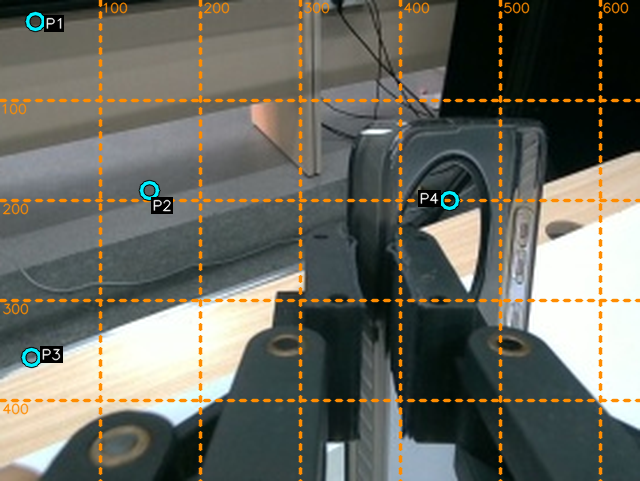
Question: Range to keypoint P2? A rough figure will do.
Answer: 1.9 metres

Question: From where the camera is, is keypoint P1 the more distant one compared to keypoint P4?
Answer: No

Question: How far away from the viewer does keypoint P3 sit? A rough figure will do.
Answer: 1.3 metres

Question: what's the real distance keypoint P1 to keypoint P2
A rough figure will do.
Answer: 0.7 metres

